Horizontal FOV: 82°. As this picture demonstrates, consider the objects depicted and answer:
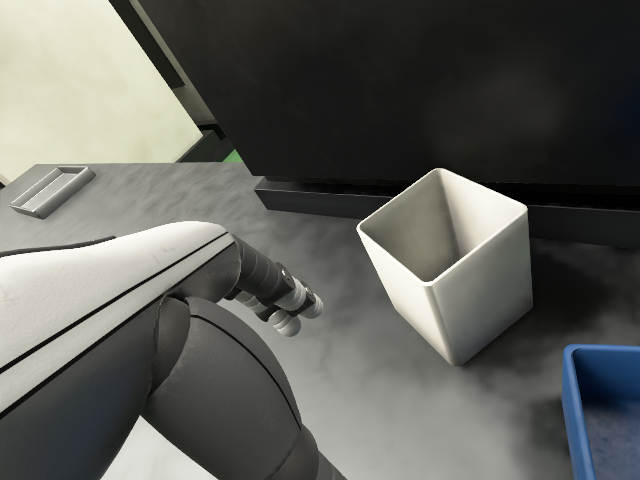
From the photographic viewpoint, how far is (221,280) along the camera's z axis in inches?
4.38

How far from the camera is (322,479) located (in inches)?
3.81

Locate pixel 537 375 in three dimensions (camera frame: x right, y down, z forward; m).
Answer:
(0.183, 0.114, 0.310)

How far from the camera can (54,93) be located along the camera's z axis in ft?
7.658

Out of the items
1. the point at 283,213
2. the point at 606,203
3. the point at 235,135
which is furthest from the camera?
the point at 283,213

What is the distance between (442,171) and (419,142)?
37 mm

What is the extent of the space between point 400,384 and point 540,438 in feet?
0.381

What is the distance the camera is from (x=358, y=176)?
0.431 metres

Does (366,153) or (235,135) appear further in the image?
(235,135)

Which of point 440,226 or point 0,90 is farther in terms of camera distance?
point 0,90

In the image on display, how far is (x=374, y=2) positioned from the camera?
275 millimetres

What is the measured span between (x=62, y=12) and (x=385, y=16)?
9.566ft

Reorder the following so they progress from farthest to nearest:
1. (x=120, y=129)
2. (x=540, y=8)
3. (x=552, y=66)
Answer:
(x=120, y=129) → (x=552, y=66) → (x=540, y=8)

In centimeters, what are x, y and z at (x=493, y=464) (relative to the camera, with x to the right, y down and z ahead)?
(13.2, 17.1, 28.1)

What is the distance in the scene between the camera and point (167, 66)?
310.4 centimetres

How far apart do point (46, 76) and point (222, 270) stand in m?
2.931

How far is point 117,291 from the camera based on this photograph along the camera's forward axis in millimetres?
69

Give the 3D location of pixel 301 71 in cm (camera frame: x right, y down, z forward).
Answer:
(-1.8, -16.3, 35.8)

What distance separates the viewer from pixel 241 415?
0.081m

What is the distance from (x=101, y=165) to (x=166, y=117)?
1.787 m

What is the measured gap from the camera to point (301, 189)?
568 mm

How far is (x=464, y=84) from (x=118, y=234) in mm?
817

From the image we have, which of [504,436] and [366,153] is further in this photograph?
[366,153]
